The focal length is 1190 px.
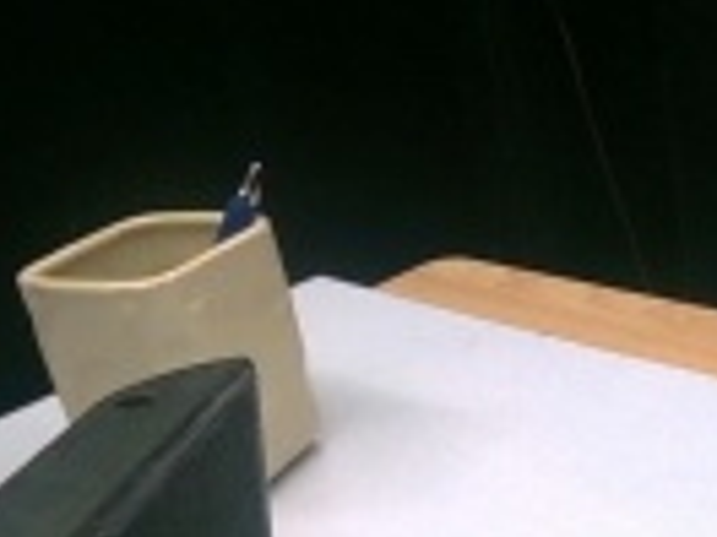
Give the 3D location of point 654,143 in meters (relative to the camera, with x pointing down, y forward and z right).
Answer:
(-0.170, 1.567, 0.400)

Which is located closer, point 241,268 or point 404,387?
point 241,268

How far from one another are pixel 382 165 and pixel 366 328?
93.0cm

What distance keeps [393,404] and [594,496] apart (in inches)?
5.90

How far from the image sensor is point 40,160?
1338 mm

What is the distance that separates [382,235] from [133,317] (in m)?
1.163

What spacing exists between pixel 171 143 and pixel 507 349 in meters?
0.872

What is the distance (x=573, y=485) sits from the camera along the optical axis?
47.5 cm

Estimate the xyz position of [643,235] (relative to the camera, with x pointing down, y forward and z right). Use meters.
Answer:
(-0.048, 1.653, 0.407)

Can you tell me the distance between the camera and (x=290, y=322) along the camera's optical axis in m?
0.522

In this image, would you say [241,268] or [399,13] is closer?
[241,268]

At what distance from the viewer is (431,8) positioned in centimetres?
161.3

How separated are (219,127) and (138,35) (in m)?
0.140

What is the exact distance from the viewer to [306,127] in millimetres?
1532

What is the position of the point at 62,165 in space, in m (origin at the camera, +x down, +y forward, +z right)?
(-0.107, 1.355, -0.305)

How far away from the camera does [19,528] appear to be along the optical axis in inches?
3.02

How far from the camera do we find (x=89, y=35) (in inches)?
53.30

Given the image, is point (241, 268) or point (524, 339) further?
point (524, 339)

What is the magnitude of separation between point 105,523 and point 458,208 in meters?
1.623

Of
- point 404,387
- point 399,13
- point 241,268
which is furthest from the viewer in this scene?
point 399,13

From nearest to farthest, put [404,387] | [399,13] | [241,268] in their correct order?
[241,268] → [404,387] → [399,13]

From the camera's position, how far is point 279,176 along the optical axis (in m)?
1.522

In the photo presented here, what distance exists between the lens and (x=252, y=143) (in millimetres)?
1492
